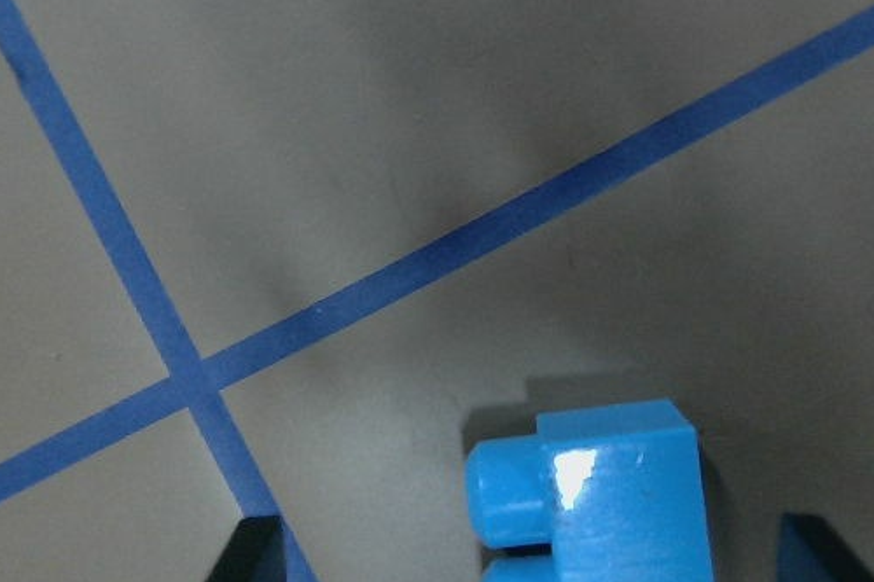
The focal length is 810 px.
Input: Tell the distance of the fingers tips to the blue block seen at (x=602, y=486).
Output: ~32 mm
